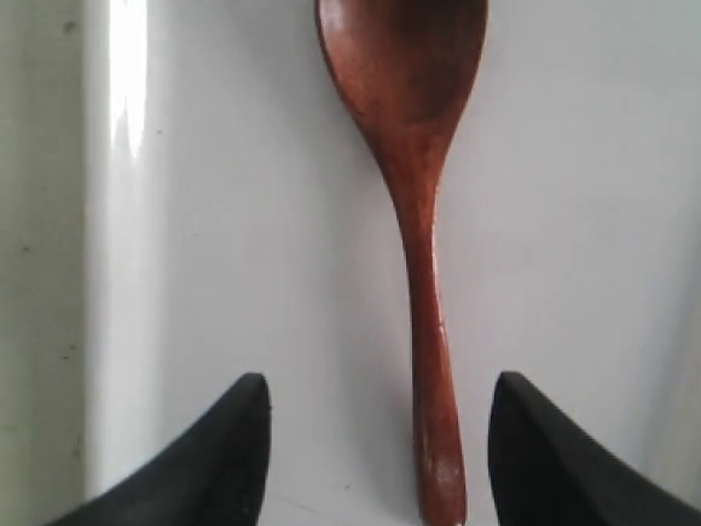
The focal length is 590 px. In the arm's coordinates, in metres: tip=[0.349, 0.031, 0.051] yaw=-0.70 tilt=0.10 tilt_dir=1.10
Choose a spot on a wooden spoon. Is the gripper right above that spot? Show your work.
Wooden spoon: at (401, 57)
Where the gripper would land: (385, 322)
Gap right in the image ≈ 0.003 m
Gap up in the image ≈ 0.073 m
Image right, in the arm's axes = (cos(yaw), sin(yaw)) = (cos(-0.70), sin(-0.70)) = (0.765, -0.644)
Image up, in the arm's axes = (-sin(yaw), cos(yaw)) = (0.644, 0.765)
Move = gap right · image right + gap up · image up = 0.003 · (0.765, -0.644) + 0.073 · (0.644, 0.765) = (0.049, 0.054) m
Target = tip + move = (0.349, 0.031) + (0.049, 0.054) = (0.398, 0.085) m
Length of the move = √(0.049² + 0.054²) = 0.073 m
Lined up (within 0.02 m)? 0.073 ≥ 0.02, so no
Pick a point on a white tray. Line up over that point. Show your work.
White tray: at (245, 244)
Where the gripper would land: (385, 322)
Gap right in the image ≈ -0.040 m
Gap up in the image ≈ 0.023 m
Image right, in the arm's axes = (cos(yaw), sin(yaw)) = (cos(-0.70), sin(-0.70)) = (0.765, -0.644)
Image up, in the arm's axes = (-sin(yaw), cos(yaw)) = (0.644, 0.765)
Move = gap right · image right + gap up · image up = -0.040 · (0.765, -0.644) + 0.023 · (0.644, 0.765) = (-0.016, 0.043) m
Target = tip + move = (0.349, 0.031) + (-0.016, 0.043) = (0.333, 0.074) m
Length of the move = √((-0.016)² + 0.043²) = 0.046 m
Lined up to begin with (within 0.02 m)? 0.046 ≥ 0.02, so no
